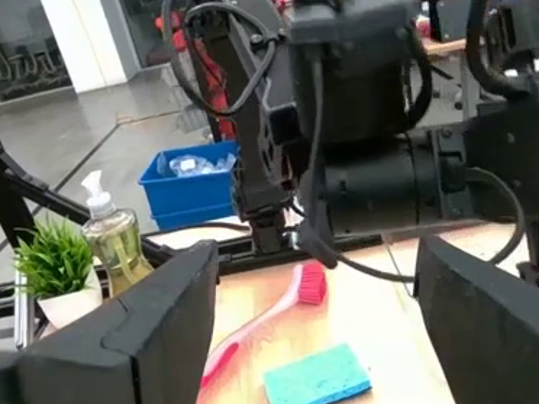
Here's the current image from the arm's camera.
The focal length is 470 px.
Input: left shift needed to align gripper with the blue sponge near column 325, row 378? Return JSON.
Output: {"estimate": false}
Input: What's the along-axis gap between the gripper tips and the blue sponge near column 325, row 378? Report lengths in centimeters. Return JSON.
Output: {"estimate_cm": 28.7}
